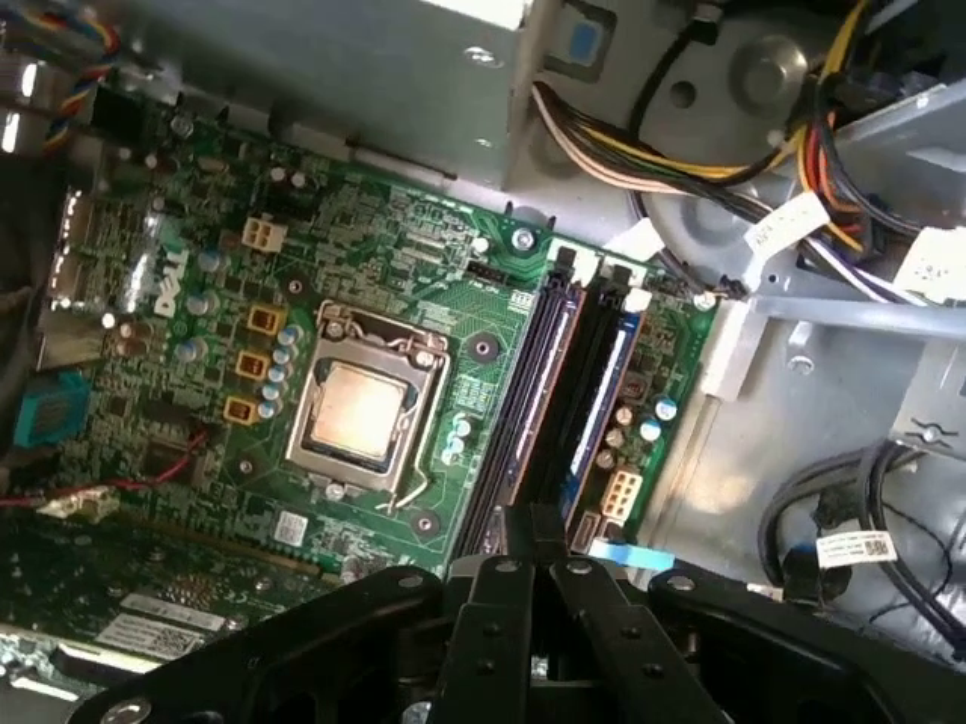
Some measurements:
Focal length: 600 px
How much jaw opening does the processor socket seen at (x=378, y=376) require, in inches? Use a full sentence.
The physical width of the processor socket seen at (x=378, y=376) comes out to 2.0 inches.
